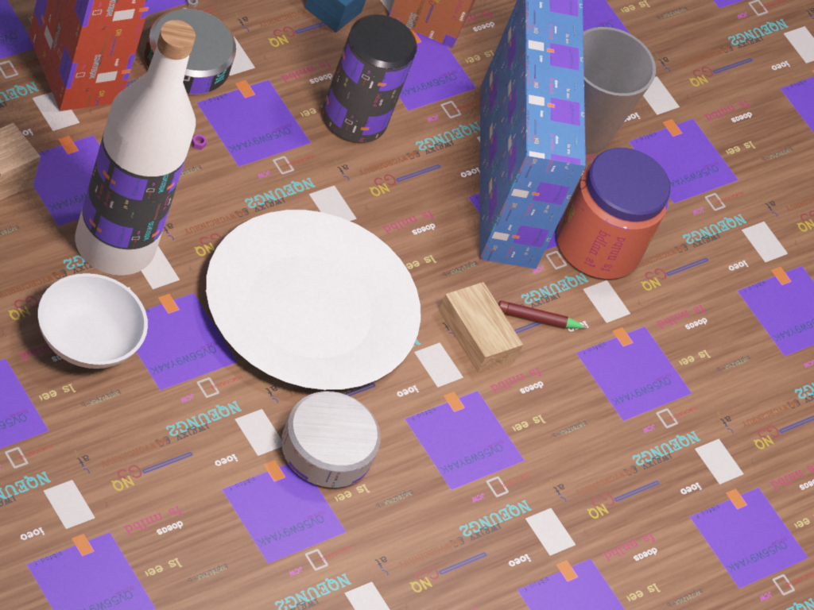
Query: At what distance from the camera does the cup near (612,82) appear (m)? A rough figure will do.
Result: 3.2 meters.
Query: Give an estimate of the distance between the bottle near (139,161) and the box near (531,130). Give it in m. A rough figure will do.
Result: 0.4 meters.
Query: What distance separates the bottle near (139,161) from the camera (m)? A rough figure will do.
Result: 2.8 meters.
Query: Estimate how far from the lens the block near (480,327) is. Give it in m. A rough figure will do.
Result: 3.0 meters.
